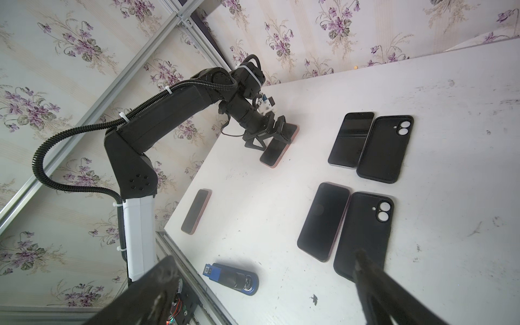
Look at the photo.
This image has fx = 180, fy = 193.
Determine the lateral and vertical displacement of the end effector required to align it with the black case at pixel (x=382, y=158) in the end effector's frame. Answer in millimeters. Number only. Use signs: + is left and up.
(-250, -80)
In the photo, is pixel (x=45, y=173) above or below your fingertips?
above
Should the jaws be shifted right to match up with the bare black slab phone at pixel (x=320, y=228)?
yes
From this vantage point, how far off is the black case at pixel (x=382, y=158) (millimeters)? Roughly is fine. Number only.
380
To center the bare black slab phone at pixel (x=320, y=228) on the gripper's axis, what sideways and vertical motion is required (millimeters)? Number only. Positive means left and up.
(-121, -200)
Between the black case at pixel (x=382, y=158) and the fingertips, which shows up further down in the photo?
the fingertips
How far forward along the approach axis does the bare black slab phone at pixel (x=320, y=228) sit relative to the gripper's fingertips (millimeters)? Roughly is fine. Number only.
215
